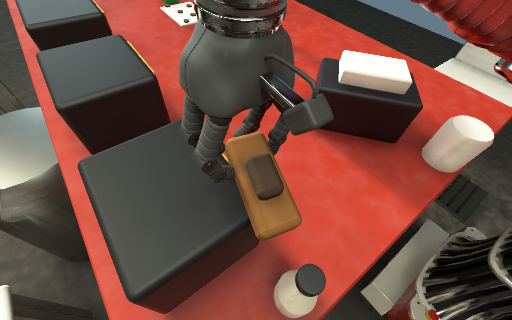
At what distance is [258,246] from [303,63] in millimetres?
627

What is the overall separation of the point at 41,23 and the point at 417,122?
3.236ft

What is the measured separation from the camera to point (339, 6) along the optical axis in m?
3.148

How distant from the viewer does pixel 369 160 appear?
54.1 centimetres

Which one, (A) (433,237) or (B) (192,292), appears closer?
(B) (192,292)

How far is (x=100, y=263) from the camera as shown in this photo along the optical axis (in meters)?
0.376

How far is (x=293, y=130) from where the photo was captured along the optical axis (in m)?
0.151

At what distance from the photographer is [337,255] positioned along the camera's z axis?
405 mm

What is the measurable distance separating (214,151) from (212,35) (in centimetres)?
9.0

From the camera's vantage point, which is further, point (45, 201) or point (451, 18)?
point (45, 201)

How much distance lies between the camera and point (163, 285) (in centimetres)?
24.9

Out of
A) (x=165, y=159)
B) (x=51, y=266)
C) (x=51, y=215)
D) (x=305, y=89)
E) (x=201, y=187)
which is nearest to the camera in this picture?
(x=201, y=187)

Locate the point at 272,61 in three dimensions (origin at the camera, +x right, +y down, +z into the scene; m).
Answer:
(0.011, -0.068, 0.161)

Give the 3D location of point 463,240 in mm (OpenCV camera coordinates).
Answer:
(806, 313, 911)

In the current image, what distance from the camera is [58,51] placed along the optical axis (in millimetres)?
495

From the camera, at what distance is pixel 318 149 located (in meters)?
0.553

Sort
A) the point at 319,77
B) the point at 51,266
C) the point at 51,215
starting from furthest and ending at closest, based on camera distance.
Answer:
the point at 51,266 > the point at 51,215 > the point at 319,77

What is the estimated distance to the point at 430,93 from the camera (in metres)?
0.720

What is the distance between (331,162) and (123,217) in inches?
16.47

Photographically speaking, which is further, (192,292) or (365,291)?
(365,291)

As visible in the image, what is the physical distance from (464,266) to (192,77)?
102.2 centimetres

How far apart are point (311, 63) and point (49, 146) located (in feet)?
2.939

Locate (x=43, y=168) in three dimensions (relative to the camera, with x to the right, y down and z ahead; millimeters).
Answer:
(-635, 25, 701)
